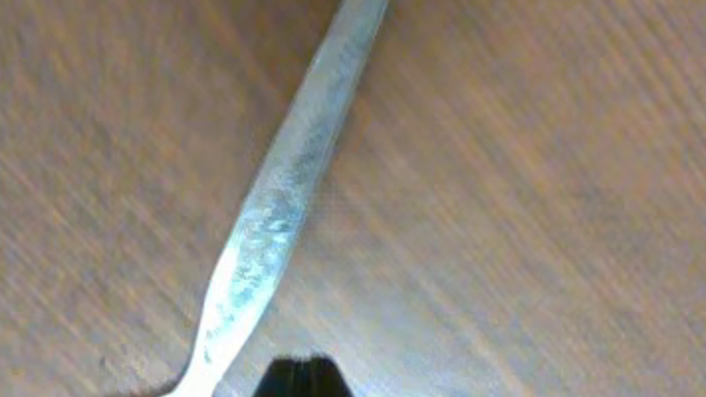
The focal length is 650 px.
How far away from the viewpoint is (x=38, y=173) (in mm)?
110

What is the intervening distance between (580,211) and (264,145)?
0.189ft

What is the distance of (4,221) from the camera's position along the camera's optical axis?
112 mm

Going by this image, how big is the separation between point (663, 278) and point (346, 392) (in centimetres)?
7.3

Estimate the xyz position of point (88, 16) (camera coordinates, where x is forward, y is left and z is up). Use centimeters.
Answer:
(10.3, 4.4, 3.0)

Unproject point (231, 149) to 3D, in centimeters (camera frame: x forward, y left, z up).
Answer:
(11.1, 2.1, 0.9)

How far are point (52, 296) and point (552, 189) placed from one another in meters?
0.093

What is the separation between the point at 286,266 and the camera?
118 mm

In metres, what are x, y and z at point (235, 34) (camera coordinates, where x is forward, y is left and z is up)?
(0.105, 0.020, 0.027)

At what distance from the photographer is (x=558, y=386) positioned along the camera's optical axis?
0.129 m

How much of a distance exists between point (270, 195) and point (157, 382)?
0.044 meters

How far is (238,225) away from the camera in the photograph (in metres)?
0.115

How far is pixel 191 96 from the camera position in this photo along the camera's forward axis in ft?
0.354

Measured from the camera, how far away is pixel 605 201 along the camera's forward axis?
4.67 inches

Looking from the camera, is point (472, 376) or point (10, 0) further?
point (472, 376)

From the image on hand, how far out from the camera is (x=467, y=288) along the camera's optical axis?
0.400ft

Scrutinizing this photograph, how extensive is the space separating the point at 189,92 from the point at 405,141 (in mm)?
38

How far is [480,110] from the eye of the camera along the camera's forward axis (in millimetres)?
112

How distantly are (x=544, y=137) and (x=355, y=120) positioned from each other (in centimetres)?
3.3

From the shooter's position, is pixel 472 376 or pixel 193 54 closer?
pixel 193 54
